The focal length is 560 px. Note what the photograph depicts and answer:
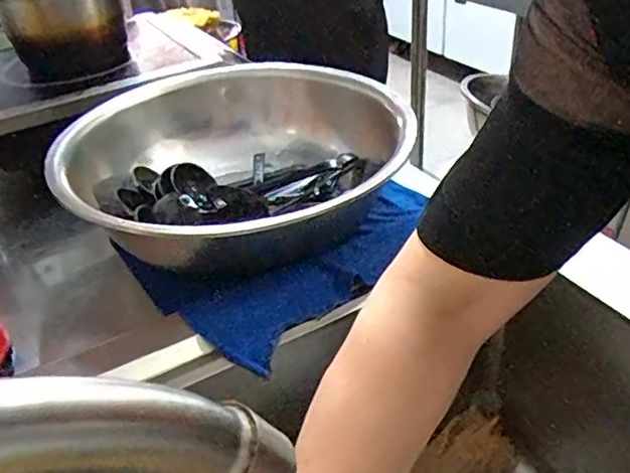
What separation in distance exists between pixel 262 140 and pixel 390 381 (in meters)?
0.432

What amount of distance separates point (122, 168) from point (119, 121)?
54 mm

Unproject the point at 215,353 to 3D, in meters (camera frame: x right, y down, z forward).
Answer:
(-0.078, 0.092, 0.441)

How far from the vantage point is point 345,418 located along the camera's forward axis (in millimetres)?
307

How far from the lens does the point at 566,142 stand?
0.291 m

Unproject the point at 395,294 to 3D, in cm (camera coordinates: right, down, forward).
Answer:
(4.4, 3.2, 31.0)

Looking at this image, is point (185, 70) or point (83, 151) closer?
point (83, 151)

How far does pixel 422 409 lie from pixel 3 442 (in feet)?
0.849

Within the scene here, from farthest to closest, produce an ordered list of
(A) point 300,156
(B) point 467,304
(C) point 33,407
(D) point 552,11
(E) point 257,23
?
(E) point 257,23, (A) point 300,156, (B) point 467,304, (D) point 552,11, (C) point 33,407

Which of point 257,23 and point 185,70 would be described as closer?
point 185,70

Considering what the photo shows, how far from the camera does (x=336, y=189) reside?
628mm

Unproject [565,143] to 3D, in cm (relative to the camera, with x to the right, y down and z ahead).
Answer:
(12.9, -4.8, 29.1)

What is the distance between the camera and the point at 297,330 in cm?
45.4

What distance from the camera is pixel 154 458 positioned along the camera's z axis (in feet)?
0.341

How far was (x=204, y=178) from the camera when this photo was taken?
0.604 m

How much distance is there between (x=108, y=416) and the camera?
100mm

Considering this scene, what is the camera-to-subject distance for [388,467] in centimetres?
31.1

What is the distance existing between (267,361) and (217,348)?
42 millimetres

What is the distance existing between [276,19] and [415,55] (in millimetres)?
685

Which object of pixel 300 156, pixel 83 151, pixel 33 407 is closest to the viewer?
pixel 33 407

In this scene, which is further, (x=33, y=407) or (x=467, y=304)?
(x=467, y=304)

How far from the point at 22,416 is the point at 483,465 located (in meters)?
0.615

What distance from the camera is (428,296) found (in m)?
0.309
